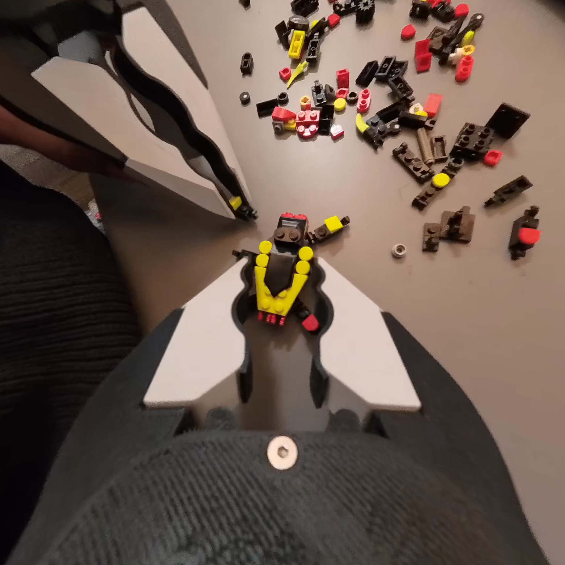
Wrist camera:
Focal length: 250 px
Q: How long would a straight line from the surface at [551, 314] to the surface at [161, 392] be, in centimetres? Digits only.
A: 18.1
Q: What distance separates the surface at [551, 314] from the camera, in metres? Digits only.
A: 0.127
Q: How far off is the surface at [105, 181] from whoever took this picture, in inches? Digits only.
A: 8.0
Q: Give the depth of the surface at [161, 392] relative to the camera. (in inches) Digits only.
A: 2.6
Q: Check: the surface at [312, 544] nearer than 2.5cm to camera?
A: Nope
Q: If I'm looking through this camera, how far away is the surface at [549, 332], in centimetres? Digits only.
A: 12.6
